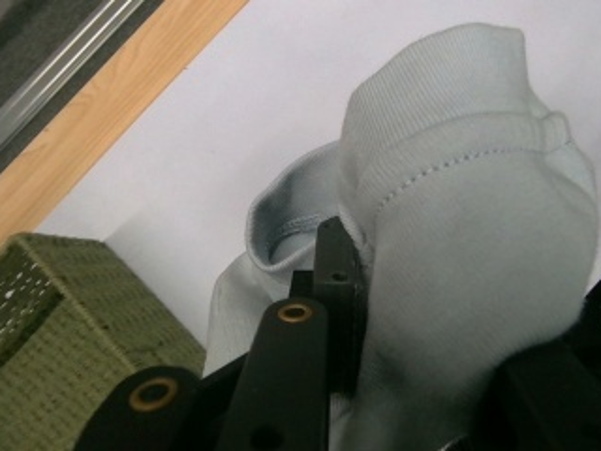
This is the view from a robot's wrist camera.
Give the depth of the garment located at (470, 233) relative to the camera.
0.065m
I'd like the distance from the camera to the spot at pixel (224, 256).
0.458m
Distance of the spot at pixel (149, 356) from the lens?
0.363m
What distance separates the spot at pixel (32, 248) from the camera?
0.366m
What is the depth value of the spot at pixel (310, 61)?
0.463m
Would you say the spot at pixel (579, 113) sits under 0.23m away from the camera?
no
